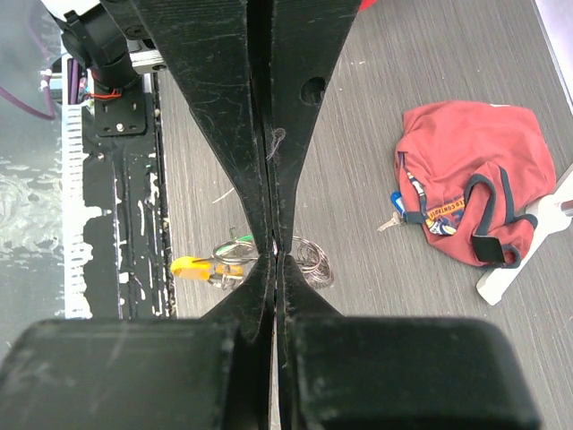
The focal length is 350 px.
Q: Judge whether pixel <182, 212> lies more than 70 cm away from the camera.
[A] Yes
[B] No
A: B
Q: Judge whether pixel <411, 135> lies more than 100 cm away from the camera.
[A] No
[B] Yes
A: A
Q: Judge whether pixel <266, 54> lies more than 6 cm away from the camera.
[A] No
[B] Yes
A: B
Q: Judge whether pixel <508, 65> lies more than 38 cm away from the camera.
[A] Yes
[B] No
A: A
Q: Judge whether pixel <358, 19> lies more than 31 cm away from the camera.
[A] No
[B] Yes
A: B
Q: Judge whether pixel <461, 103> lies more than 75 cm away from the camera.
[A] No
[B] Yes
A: A
